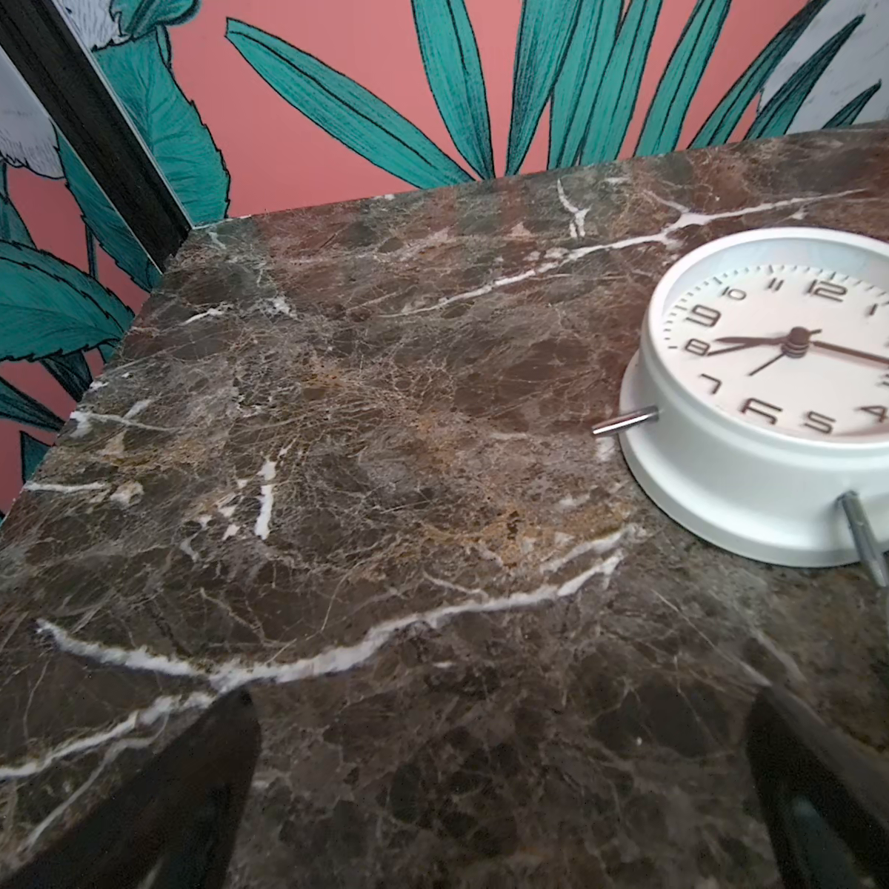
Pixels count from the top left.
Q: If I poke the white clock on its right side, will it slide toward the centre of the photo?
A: Yes
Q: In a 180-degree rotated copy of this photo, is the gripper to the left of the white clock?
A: No
